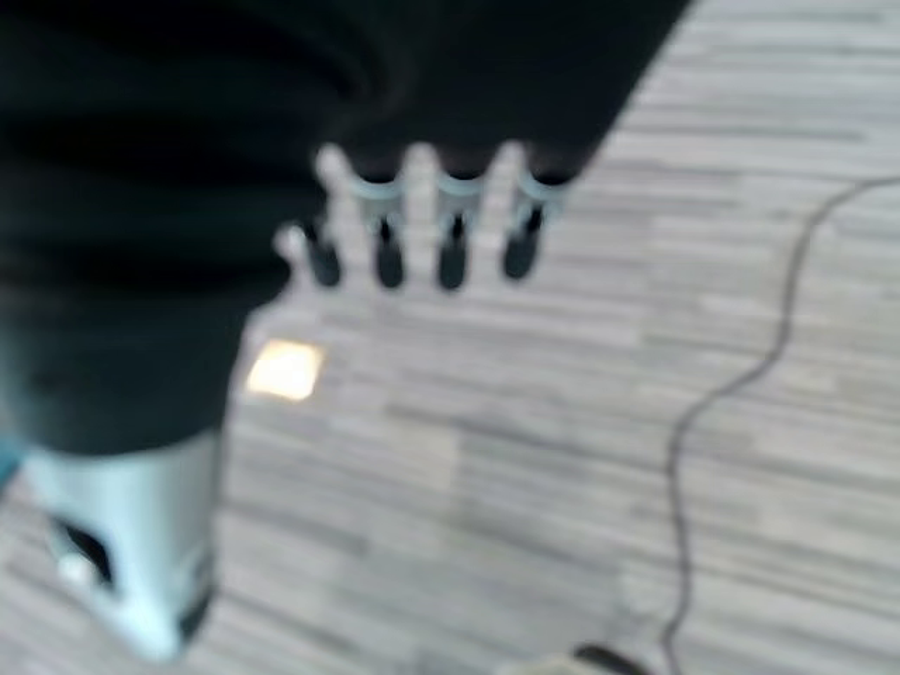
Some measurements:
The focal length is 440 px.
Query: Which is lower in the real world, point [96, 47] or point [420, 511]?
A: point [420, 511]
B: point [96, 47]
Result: A
